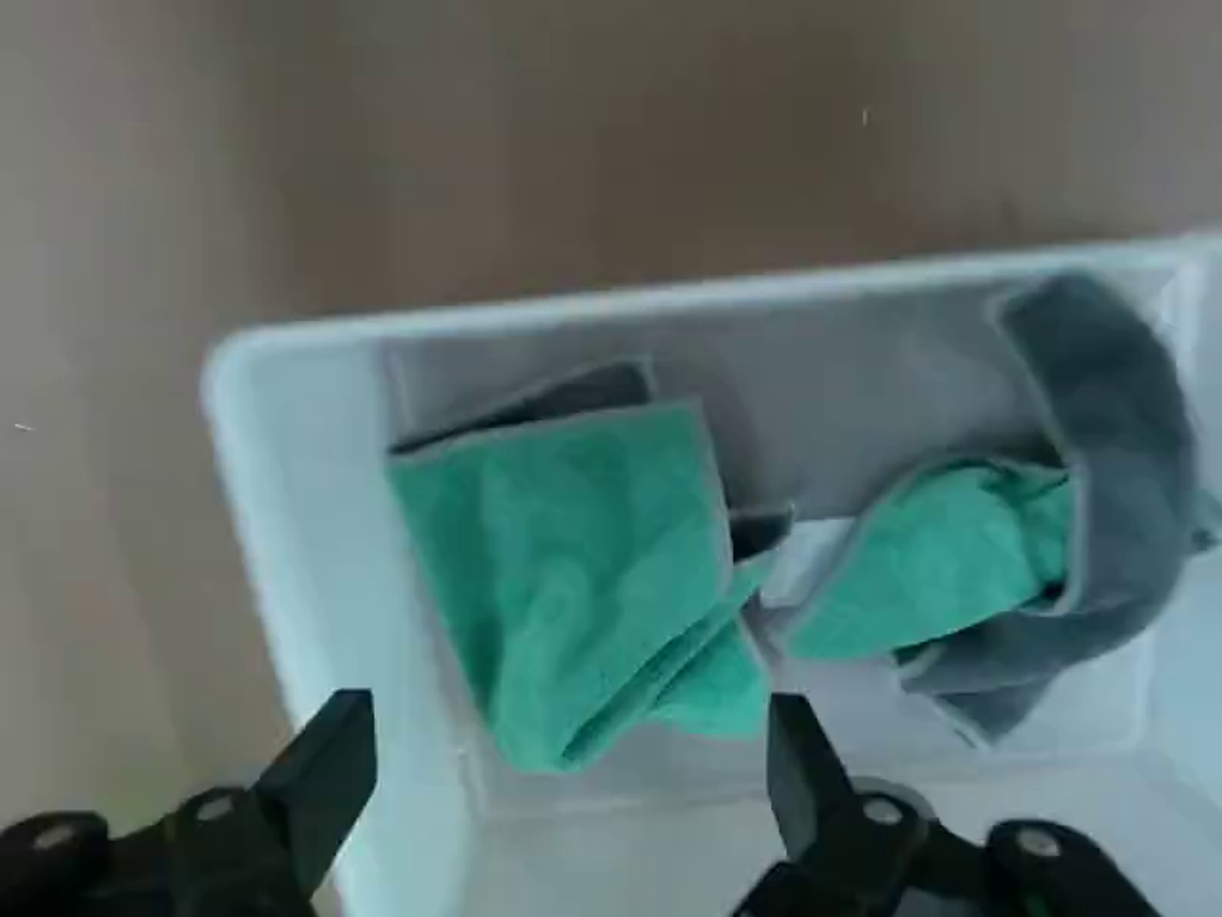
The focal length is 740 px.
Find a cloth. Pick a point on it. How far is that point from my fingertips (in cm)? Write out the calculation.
Where the fingertips would meet: pixel (575, 709), depth ≈ 15.6 cm
Cloth: pixel (575, 545), depth ≈ 24.9 cm
Forward = object depth - fingertip depth = 24.9 - 15.6 = 9.3 cm
Right of the fingertips ≈ -0.5 cm
Down from the fingertips ≈ -2.5 cm
Straight-line distance = √(forward² + right² + down²) = √(9.3² + (-0.5)² + (-2.5)²) = 9.6 cm
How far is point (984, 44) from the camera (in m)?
0.229
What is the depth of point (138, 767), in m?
0.316
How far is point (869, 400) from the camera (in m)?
0.261
